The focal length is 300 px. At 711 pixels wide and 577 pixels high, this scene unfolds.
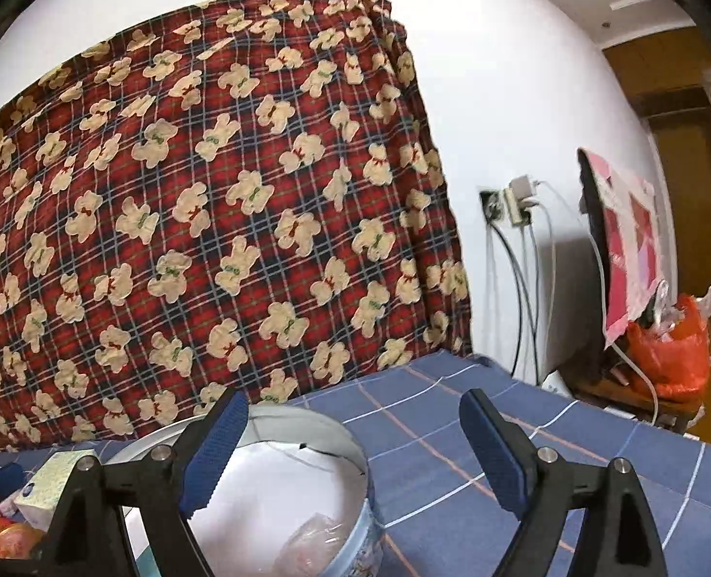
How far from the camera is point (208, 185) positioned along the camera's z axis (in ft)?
1.288

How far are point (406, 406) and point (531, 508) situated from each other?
0.343 metres

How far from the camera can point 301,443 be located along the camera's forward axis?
0.297 meters

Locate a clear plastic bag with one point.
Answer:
(313, 543)

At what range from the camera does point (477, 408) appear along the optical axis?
0.091 metres

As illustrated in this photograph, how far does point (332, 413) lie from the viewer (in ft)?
1.291

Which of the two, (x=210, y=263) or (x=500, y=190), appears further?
(x=500, y=190)

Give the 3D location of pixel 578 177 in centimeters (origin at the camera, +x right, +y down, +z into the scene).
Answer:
(75.4, -39.3, 75.3)

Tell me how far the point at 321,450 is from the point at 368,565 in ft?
0.544

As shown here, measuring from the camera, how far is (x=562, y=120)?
0.737 m

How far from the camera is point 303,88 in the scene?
442mm

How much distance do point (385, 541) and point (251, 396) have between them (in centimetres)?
33.3

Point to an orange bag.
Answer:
[674,354]

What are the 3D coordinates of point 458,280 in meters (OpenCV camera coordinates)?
(0.190, -0.016, 0.527)

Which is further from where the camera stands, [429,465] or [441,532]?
[429,465]

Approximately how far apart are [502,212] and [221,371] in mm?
665

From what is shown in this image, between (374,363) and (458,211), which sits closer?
(374,363)

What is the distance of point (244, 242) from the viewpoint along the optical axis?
1.394 feet

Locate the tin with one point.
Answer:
(354, 451)

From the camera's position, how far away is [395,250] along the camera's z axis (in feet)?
1.665
